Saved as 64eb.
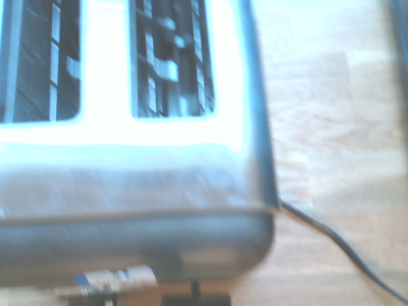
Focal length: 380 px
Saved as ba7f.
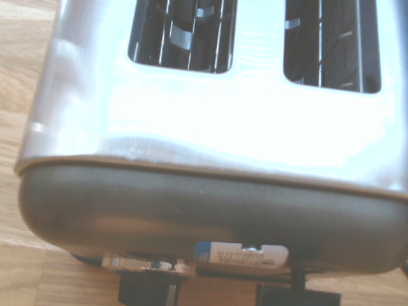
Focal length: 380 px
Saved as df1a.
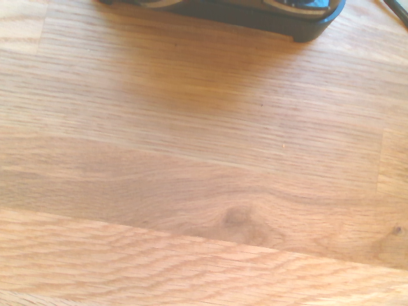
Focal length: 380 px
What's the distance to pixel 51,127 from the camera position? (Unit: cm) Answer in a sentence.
From the viewpoint of this photo, pixel 51,127 is 25.1 cm away.

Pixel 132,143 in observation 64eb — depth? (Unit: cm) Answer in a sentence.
Pixel 132,143 in observation 64eb lies at roughly 15.8 cm from the camera.

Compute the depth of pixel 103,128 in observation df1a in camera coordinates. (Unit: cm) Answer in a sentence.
The distance from the camera to pixel 103,128 in observation df1a is 25.5 cm.

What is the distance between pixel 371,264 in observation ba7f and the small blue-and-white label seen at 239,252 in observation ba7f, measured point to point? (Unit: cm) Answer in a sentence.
The straight-line distance between pixel 371,264 in observation ba7f and the small blue-and-white label seen at 239,252 in observation ba7f is 4.7 cm.

